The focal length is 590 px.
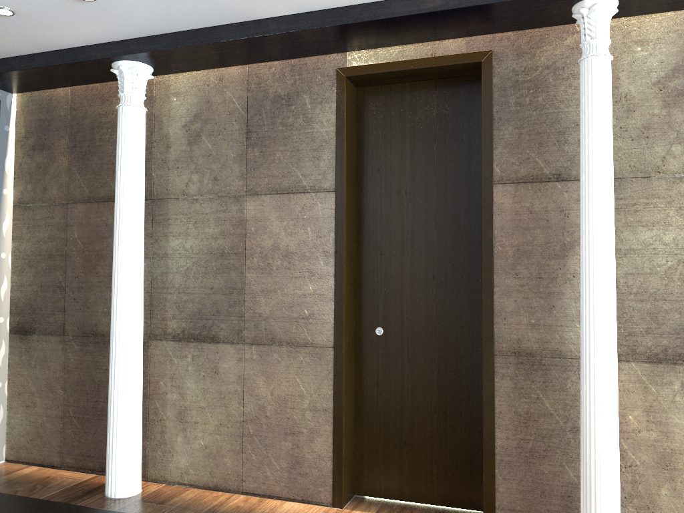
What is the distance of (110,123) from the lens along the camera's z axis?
14.5 ft

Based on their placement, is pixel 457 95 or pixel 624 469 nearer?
pixel 624 469

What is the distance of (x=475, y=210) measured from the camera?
3756 millimetres

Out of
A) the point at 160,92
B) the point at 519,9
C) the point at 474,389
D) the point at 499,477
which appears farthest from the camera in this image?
the point at 160,92

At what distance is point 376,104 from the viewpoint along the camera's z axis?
13.1 ft

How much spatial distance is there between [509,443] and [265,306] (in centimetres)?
173

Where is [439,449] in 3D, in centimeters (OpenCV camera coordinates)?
(62, 123, 377)

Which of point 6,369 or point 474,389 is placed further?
point 6,369

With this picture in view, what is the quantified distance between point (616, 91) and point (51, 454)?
4.59 metres

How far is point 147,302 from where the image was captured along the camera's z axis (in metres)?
4.25

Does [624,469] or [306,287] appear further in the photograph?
[306,287]

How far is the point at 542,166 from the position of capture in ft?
11.2

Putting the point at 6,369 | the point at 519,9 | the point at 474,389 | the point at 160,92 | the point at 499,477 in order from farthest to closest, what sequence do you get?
the point at 6,369 → the point at 160,92 → the point at 474,389 → the point at 499,477 → the point at 519,9

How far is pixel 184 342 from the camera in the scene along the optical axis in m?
4.13

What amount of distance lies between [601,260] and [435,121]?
143 cm

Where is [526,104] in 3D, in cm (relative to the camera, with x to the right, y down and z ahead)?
(107, -89, 346)

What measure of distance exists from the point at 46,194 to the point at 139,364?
163 centimetres

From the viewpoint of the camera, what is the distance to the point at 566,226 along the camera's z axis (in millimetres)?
3358

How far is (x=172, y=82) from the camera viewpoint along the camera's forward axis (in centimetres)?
426

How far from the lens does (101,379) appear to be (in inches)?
171

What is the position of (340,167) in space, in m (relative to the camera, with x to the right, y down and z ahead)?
(-0.01, -0.57, 3.81)

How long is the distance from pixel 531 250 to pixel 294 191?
1.54 metres

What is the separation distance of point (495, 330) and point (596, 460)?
0.86m
